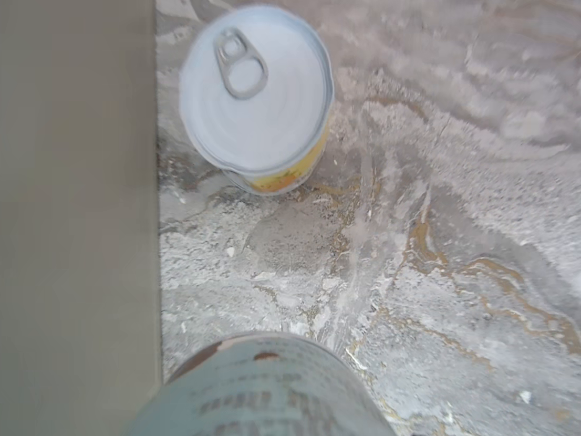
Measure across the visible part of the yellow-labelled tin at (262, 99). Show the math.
Actual size ≈ 7.5 cm
Opposite edges: (178, 85), (329, 111)
Size in the image = √((329 − 178)² + (111 − 85)²) = 153 px
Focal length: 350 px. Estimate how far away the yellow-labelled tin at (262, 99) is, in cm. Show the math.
Depth = focal length × actual size ÷ size in the image = 350 × 7.5 ÷ 153 = 17.2 cm
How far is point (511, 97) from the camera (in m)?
0.210
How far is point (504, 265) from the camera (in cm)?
21.3
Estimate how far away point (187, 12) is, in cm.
23.6
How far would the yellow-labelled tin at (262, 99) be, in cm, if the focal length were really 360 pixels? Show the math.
Depth = focal length × actual size ÷ size in the image = 360 × 7.5 ÷ 153 = 17.6 cm
